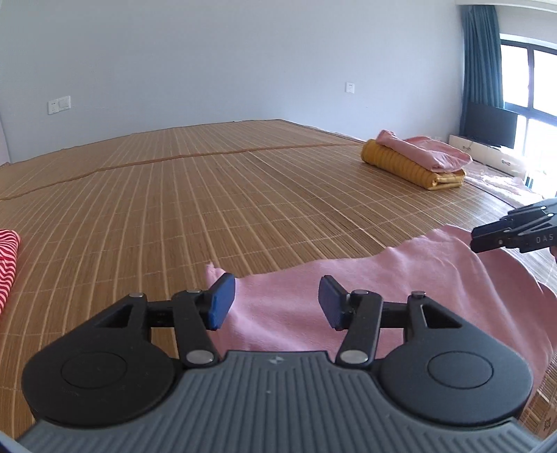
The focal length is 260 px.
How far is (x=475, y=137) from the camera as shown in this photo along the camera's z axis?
2.43 m

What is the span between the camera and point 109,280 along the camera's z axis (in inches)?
9.14

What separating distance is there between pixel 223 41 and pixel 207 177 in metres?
1.33

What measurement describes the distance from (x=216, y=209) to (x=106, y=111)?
4.691 ft

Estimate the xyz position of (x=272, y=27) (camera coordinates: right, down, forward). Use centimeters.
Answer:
(-3.7, -129.2, 142.0)

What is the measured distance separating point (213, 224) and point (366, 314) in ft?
0.96

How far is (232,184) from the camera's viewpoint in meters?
0.50

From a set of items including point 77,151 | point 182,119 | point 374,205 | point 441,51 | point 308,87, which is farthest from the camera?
point 441,51

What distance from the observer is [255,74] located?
1537 millimetres

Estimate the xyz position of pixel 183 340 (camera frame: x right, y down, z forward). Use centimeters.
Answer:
(-2.7, 3.4, 6.4)

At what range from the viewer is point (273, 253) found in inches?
11.57

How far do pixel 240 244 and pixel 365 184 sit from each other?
0.32 meters

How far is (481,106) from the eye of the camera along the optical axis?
2.23 m

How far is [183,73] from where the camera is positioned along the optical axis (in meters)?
1.35

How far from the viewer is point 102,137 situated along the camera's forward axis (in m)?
1.30

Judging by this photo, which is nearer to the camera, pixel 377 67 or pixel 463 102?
pixel 377 67

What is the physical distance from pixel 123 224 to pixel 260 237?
0.21m

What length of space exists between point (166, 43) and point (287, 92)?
894mm

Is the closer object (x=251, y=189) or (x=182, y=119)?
(x=251, y=189)

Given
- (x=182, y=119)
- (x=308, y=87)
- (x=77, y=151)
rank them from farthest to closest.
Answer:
(x=308, y=87), (x=182, y=119), (x=77, y=151)

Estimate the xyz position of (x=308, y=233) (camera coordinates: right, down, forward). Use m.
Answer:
(0.039, 0.019, 0.337)

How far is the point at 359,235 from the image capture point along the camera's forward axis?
1.107ft

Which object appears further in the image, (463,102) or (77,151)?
(463,102)
